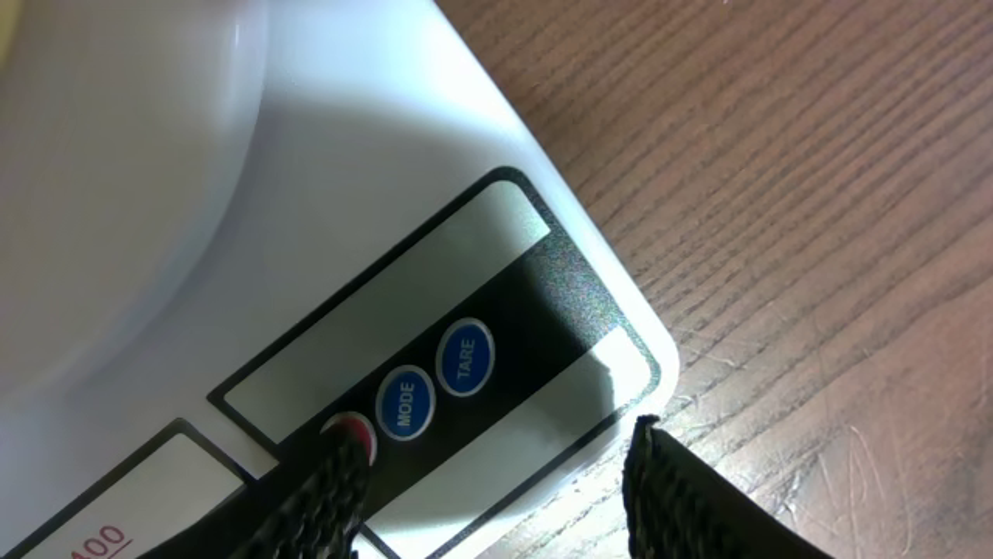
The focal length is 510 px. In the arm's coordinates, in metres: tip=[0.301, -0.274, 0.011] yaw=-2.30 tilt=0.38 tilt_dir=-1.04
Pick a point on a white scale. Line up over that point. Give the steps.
White scale: at (233, 233)
Spot straight below the gripper: (493, 448)
Gap right in the picture ≈ -0.044 m
Gap up in the picture ≈ 0.041 m
Picture right, in the arm's axes = (cos(yaw), sin(yaw)) = (cos(-2.30), sin(-2.30)) = (-0.666, -0.746)
Picture up, in the arm's axes = (-sin(yaw), cos(yaw)) = (0.746, -0.666)
Move = gap right · picture right + gap up · picture up = -0.044 · (-0.666, -0.746) + 0.041 · (0.746, -0.666) = (0.060, 0.006) m
New position = tip + move = (0.301, -0.274) + (0.060, 0.006) = (0.361, -0.268) m
Distance to move = √(0.060² + 0.006²) = 0.060 m
Lined up before the move (within 0.02 m)? 0.060 ≥ 0.02, so no
